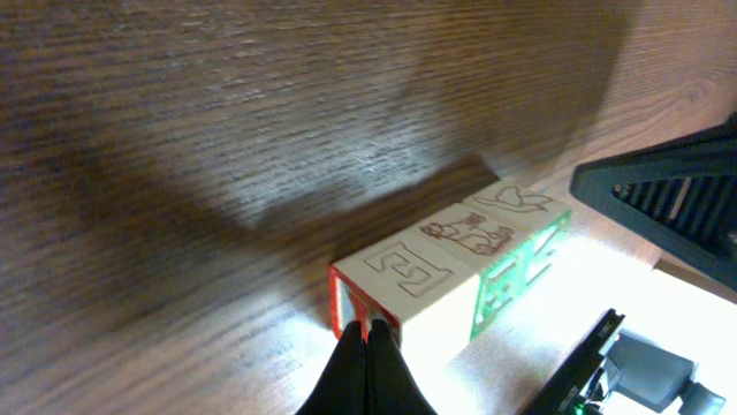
Input: Judging by depth only, is pixel (x=473, y=81) nearer to the viewer than pixel (x=484, y=189)? Answer in JSON.
Output: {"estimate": true}
Input: What distance separates pixel (x=301, y=32) from the camera, in centimeters? No need to be exact. Answer in JSON.
Output: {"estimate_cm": 8}
Input: Estimate depth: pixel (x=418, y=161). Measure in centimeters. No need to be exact. Answer in JSON.
Output: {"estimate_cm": 12}
Input: Estimate the distance between the camera and pixel (x=48, y=274). Measure in centimeters. No need to be exact. Answer in JSON.
Output: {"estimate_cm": 6}
